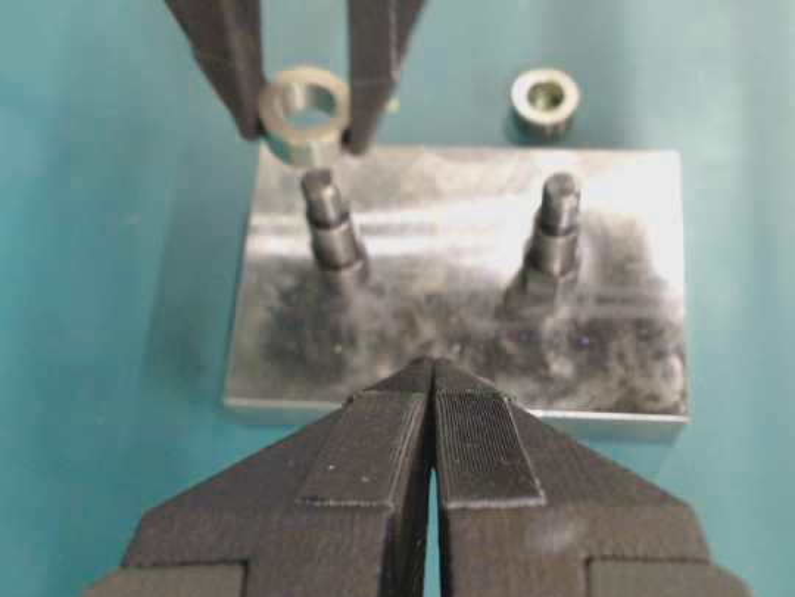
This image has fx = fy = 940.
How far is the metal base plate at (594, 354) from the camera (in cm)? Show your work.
Actual size ≈ 14.6 cm
Opposite edges: (240, 283), (681, 294)
Size in pixels = √((681 − 240)² + (294 − 283)²) = 441 px
Distance from the camera = focal length × actual size ÷ size in pixels = 940 × 14.6 ÷ 441 = 31.1 cm
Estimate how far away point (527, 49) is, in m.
0.375
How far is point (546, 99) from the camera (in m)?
0.361
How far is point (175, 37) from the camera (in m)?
0.383
